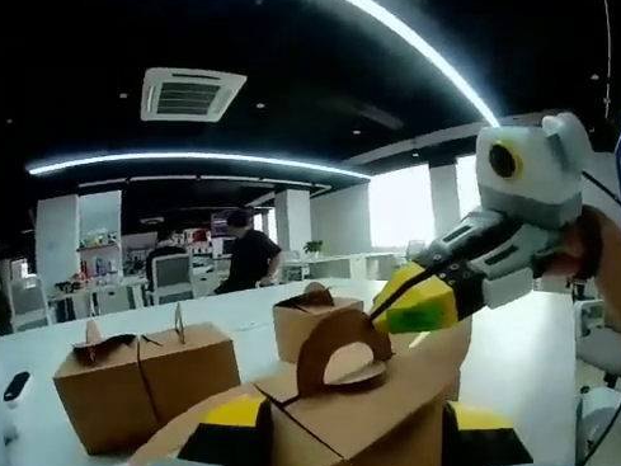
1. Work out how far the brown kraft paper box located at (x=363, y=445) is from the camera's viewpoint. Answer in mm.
78 mm
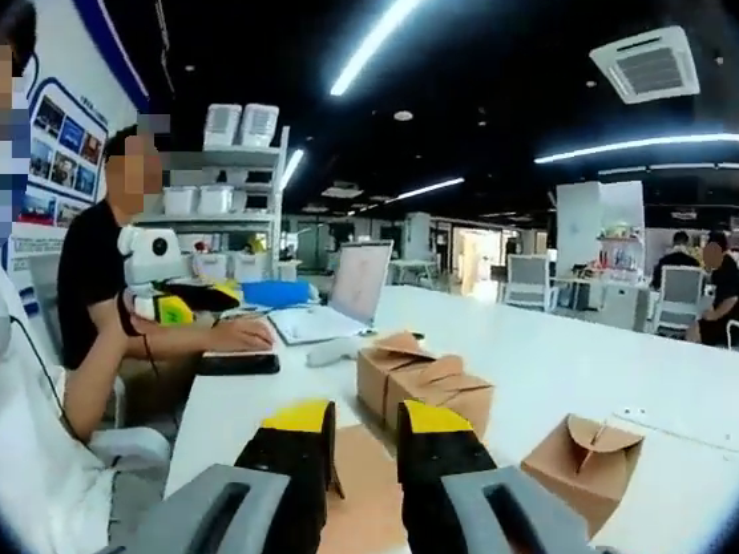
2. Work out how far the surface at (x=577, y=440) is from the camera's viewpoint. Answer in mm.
134 mm
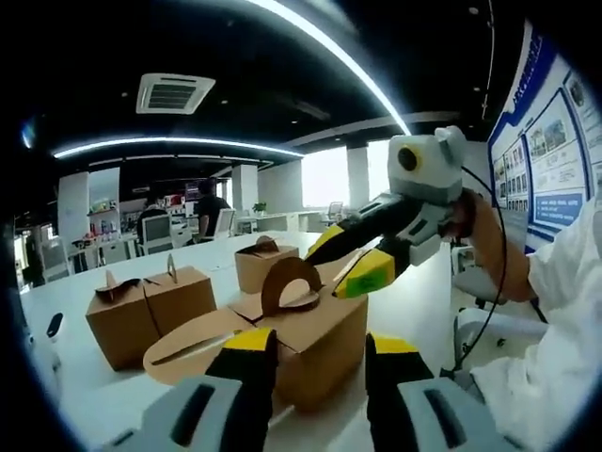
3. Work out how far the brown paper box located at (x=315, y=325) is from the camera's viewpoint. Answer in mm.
135 mm
